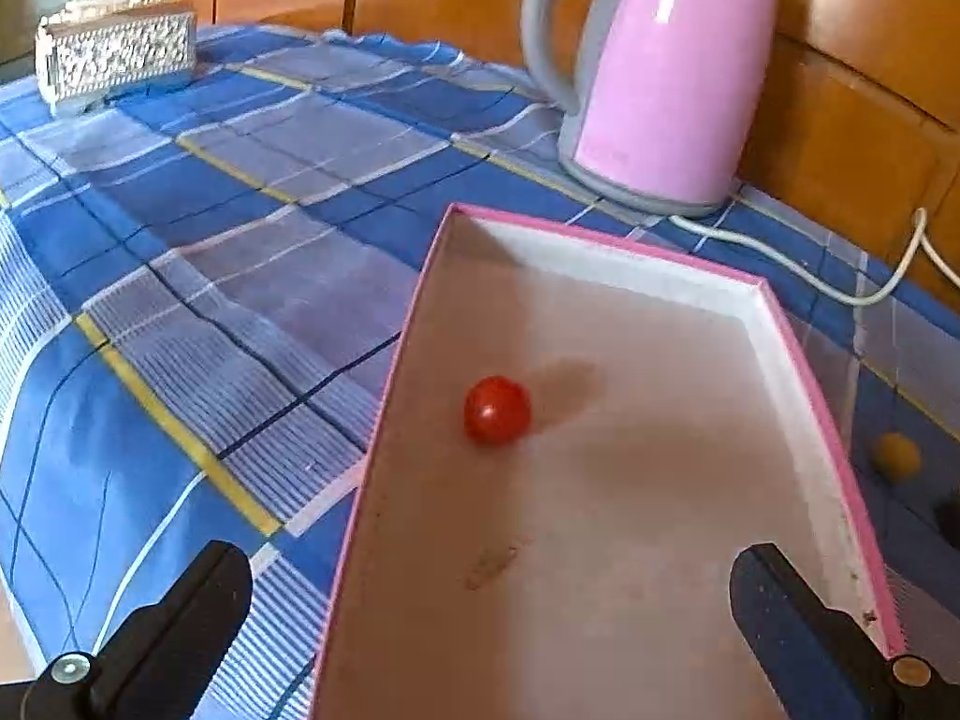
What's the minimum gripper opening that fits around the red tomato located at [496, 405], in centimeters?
2.4 centimeters.

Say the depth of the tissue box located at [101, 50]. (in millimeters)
383 millimeters.

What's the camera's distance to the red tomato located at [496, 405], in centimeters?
20.4 centimeters.

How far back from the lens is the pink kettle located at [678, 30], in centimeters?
31.1 centimeters.

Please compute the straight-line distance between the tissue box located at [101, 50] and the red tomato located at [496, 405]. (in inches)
20.3 inches.

